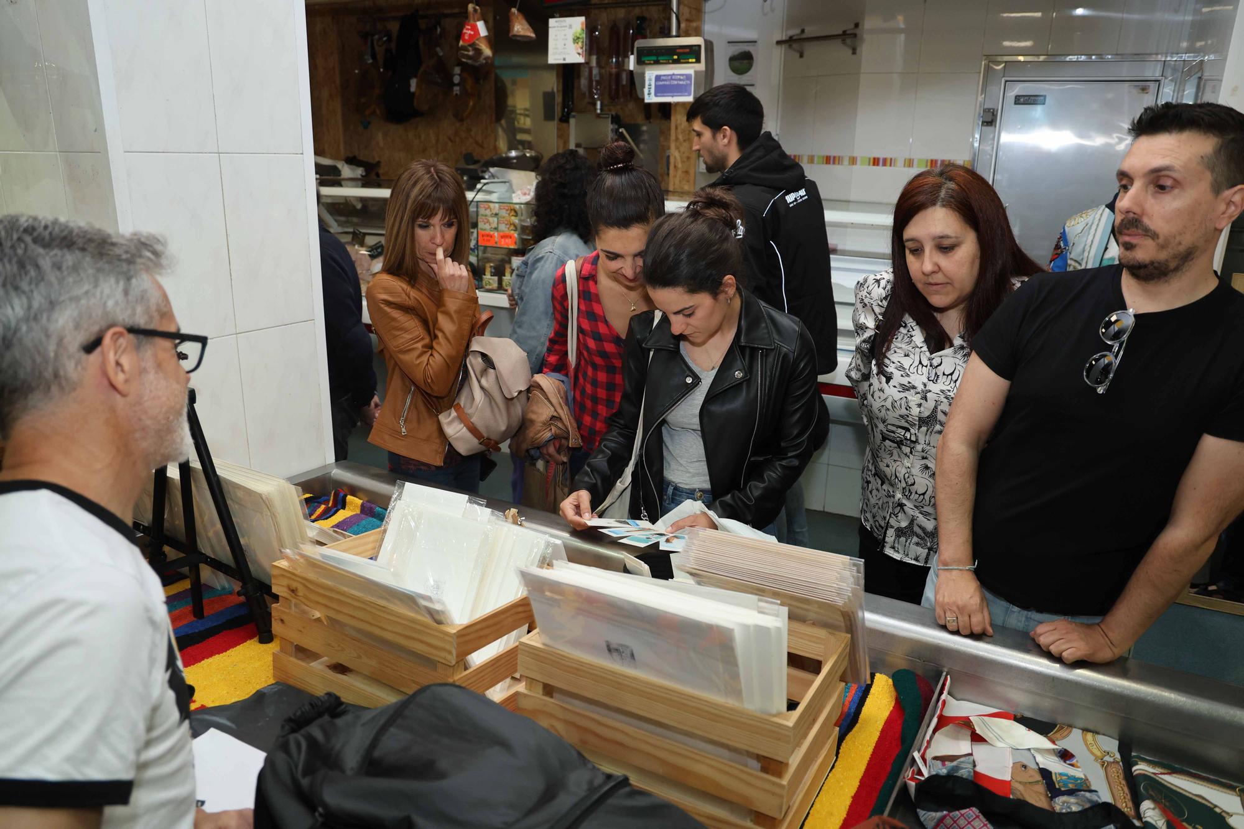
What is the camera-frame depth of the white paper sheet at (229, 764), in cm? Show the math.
Edges: (216, 728), (216, 812)
True size across the line of sight ≈ 13.1 cm
Size in pixels = 812 − 728 = 84 px
Focal length ≈ 820 px
Distance from the camera = focal length × true size / size in pixels = 820 × 13.1 / 84 = 127.9 cm
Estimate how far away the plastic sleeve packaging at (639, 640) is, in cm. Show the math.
Edges: (530, 604), (787, 662)
True size across the line of sight ≈ 34.8 cm
Size in pixels = √((787 − 530)² + (662 − 604)²) = 263 px
Distance from the camera = focal length × true size / size in pixels = 820 × 34.8 / 263 = 108.5 cm
